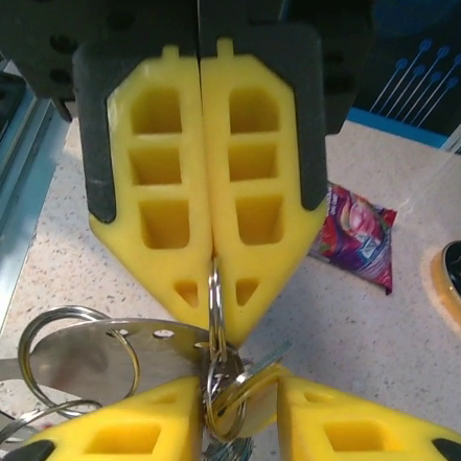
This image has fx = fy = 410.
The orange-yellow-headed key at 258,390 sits 4 inches from the camera.
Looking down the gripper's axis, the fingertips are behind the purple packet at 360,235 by 13 inches.
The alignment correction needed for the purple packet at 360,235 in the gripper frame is 5 inches to the right and 4 inches down.
